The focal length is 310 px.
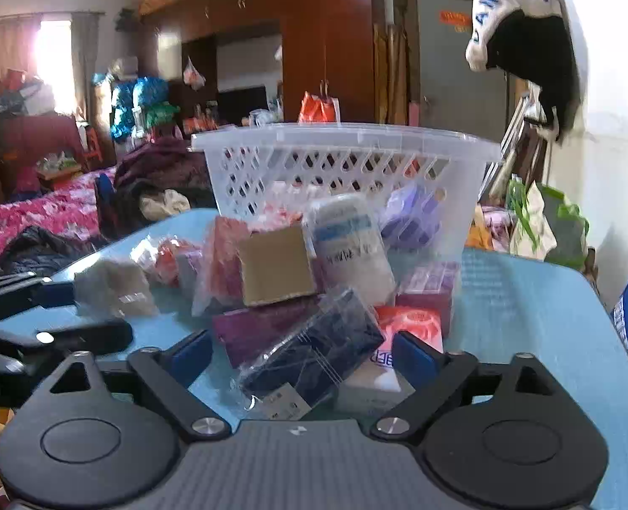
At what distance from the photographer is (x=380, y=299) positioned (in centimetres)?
18.2

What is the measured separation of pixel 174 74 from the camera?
2.653 metres

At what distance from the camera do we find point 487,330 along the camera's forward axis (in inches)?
7.95

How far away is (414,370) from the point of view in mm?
102

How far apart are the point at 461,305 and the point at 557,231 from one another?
1.843 ft

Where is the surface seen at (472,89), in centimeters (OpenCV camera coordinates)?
(128.9, -133.6, 205.1)

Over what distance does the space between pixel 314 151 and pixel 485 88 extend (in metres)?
2.587

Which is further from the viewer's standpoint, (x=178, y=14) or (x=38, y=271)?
(x=178, y=14)

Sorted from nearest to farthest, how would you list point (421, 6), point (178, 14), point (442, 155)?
point (442, 155) → point (421, 6) → point (178, 14)

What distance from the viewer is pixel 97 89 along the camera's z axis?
2.589m

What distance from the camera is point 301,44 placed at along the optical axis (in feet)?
6.920

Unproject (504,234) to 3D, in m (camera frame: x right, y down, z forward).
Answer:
(0.639, -0.069, 0.913)

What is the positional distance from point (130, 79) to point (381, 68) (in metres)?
2.649

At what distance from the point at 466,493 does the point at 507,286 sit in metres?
0.271

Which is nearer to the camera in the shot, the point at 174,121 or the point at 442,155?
the point at 442,155

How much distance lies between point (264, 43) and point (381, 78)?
1321mm

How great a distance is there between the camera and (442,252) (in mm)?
249

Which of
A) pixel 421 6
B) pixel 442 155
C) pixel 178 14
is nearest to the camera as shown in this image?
pixel 442 155

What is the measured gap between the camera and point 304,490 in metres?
0.041

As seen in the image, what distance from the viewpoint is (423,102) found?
2251 millimetres

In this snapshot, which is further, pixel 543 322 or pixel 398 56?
pixel 398 56

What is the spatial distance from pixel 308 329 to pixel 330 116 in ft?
7.763

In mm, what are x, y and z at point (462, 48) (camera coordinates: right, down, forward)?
(1205, -1660, 1915)
